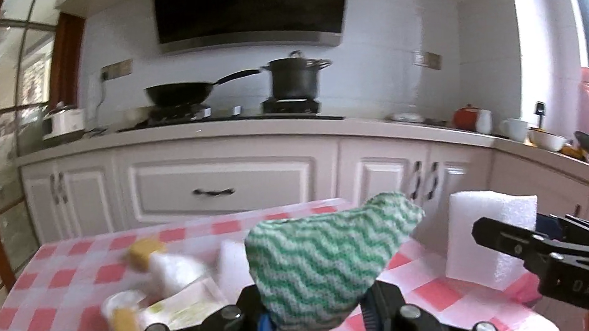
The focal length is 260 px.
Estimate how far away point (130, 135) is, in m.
0.61
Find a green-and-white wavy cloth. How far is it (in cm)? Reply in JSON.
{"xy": [312, 266], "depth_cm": 9.3}
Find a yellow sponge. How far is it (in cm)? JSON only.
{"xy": [140, 249], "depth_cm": 33.3}
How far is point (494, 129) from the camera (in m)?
1.01
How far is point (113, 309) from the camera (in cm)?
18.8
